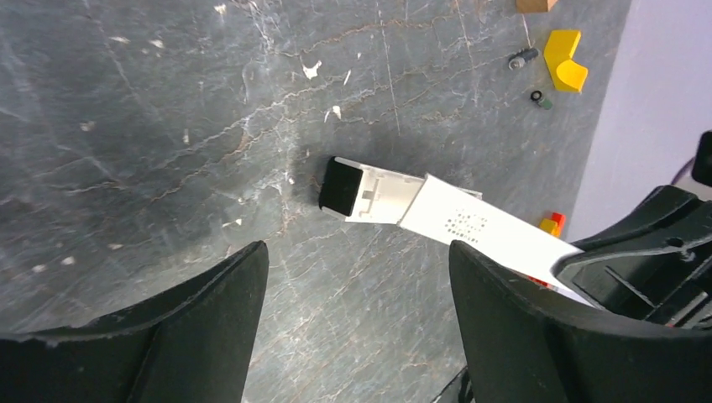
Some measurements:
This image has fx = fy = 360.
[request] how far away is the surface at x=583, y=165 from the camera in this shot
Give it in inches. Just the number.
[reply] 24.1
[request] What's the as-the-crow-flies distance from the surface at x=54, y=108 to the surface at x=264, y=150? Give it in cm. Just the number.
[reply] 7.2
